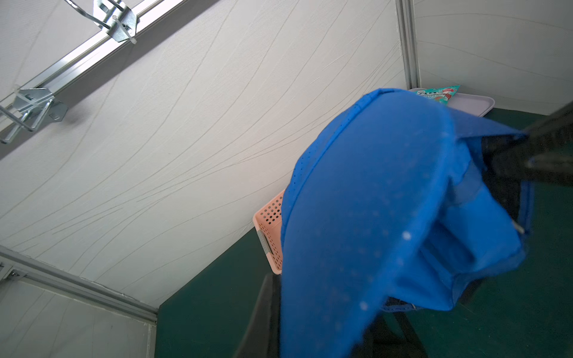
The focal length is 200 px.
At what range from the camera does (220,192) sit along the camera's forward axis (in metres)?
0.58

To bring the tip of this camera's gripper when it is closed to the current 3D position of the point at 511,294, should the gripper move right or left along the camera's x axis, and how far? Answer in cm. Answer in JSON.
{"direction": "right", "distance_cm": 35.7}

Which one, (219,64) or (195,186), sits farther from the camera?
(195,186)

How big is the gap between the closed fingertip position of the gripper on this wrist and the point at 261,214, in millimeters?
505

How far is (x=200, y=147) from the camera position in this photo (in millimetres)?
514

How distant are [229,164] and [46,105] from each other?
0.35m

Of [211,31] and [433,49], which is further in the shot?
[433,49]

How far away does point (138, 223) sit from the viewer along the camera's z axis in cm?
51.0

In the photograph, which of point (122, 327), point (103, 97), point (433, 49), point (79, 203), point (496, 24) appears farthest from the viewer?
point (433, 49)

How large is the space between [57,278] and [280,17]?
0.77 metres

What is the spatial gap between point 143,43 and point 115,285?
580 millimetres

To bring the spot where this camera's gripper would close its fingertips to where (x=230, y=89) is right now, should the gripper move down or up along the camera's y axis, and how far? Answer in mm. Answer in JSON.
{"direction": "up", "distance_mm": 244}

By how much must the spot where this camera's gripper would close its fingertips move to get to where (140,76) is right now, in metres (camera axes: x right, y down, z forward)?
(-0.291, -0.236, 0.314)

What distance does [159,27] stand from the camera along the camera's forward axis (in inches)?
15.53

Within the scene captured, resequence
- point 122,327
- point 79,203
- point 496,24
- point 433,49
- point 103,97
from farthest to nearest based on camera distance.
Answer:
1. point 433,49
2. point 122,327
3. point 496,24
4. point 79,203
5. point 103,97

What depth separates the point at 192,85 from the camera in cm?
45.9

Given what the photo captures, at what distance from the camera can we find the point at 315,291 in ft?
0.21

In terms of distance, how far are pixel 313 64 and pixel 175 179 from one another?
1.540ft

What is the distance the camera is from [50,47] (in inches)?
12.87

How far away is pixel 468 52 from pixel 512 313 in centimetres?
58.2

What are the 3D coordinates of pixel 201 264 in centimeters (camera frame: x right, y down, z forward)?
(-26.5, 27.7, 65.1)

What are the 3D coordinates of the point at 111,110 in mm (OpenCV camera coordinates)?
(-347, -119, 406)

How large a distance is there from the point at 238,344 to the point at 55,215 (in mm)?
477

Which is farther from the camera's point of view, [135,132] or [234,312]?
[234,312]

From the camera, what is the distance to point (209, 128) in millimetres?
510

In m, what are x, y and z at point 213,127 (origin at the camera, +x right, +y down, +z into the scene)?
(-0.177, -0.109, 0.513)

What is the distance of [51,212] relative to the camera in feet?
1.37
